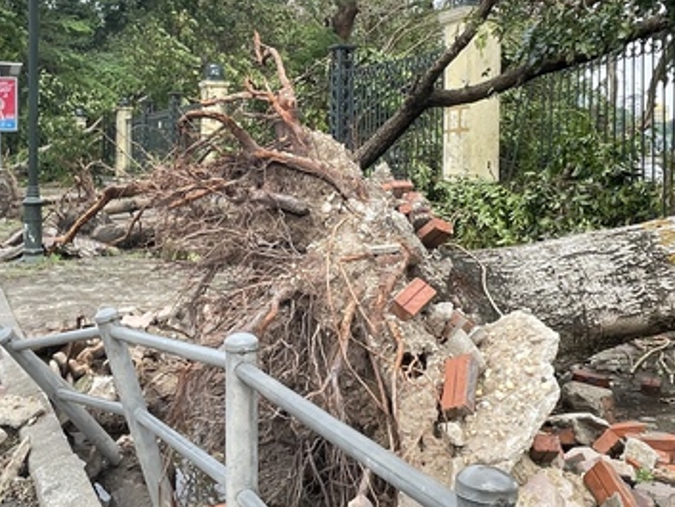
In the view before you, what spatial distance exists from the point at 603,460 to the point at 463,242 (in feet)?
17.1

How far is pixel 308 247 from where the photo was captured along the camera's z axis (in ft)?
12.5

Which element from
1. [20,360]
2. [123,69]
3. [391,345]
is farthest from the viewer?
[123,69]

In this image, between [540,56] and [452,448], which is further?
[540,56]

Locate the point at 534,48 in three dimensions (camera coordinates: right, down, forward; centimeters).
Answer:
(183, -191, 781)

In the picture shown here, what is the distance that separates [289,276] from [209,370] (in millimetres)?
514

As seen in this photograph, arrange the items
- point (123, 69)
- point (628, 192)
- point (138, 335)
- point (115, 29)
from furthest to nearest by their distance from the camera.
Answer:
point (115, 29)
point (123, 69)
point (628, 192)
point (138, 335)

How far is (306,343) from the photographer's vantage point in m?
3.45

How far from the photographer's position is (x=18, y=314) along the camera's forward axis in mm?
6872

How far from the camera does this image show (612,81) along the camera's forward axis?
758 cm

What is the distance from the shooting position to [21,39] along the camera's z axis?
1040 inches

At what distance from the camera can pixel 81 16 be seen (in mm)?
32225

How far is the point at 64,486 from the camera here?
3.52m

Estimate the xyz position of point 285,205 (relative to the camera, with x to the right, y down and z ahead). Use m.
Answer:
(-0.26, -0.24, 4.10)

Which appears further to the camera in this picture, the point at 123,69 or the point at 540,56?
the point at 123,69

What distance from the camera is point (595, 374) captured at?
208 inches

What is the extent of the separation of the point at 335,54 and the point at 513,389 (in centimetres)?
773

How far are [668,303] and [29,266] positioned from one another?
726cm

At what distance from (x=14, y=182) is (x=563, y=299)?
491 inches

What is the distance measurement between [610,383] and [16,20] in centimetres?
2604

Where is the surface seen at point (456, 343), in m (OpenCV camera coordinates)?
(0.49, 0.37, 3.63)

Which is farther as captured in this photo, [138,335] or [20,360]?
[20,360]

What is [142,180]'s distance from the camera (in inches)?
185
